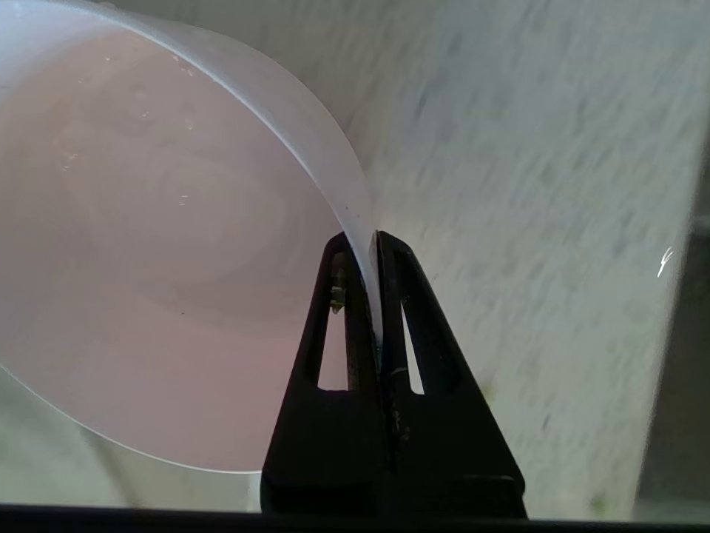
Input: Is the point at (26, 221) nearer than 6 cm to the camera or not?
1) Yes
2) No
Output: 2
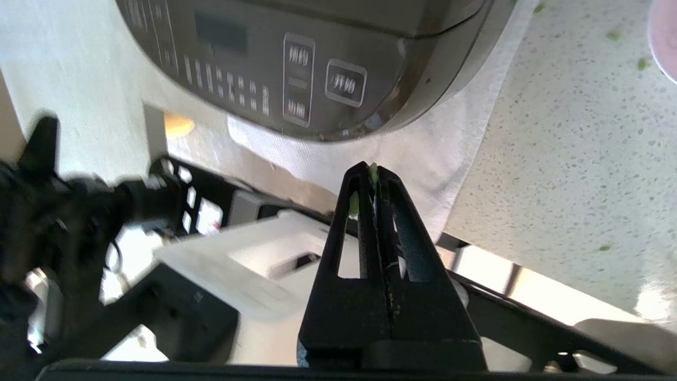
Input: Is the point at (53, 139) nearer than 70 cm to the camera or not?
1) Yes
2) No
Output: 1
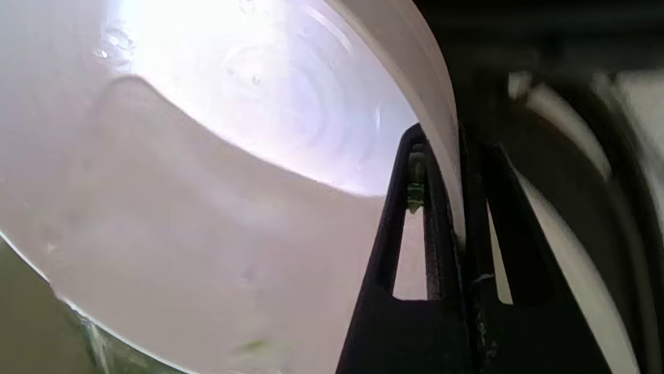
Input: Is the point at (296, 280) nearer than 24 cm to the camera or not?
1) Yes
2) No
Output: 1
